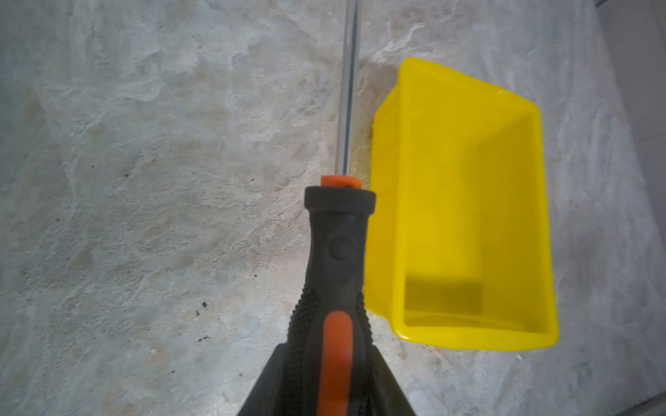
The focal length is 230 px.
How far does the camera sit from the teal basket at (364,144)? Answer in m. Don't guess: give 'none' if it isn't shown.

none

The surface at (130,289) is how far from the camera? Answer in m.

0.197 m

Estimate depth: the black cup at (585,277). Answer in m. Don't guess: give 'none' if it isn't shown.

none

